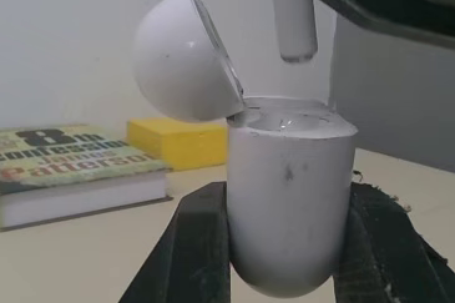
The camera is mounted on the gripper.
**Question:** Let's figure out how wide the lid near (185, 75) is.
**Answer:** approximately 1.4 cm

